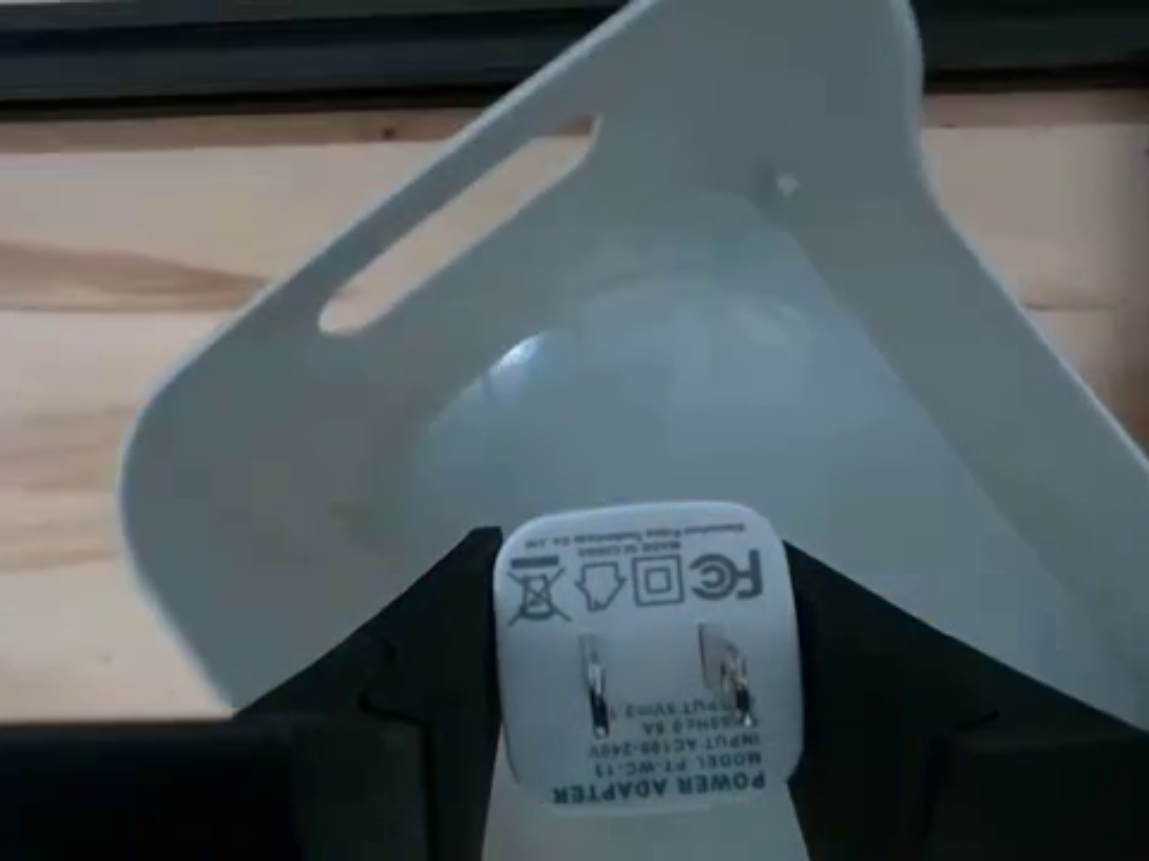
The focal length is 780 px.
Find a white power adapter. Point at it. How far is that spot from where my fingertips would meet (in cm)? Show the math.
Where the fingertips would meet: at (633, 569), depth: about 10.9 cm
White power adapter: at (635, 627), depth: about 8.1 cm
Ahead = object depth - fingertip depth = 8.1 - 10.9 = -2.8 cm
Right of the fingertips: about -0.2 cm
Down from the fingertips: about 0.1 cm
Total distance = sqrt(ahead^2 + right^2 + down^2) = sqrt((-2.8)^2 + (-0.2)^2 + 0.1^2) = 2.8 cm
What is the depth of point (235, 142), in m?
0.20
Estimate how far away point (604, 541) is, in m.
0.08
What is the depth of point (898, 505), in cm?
18.4
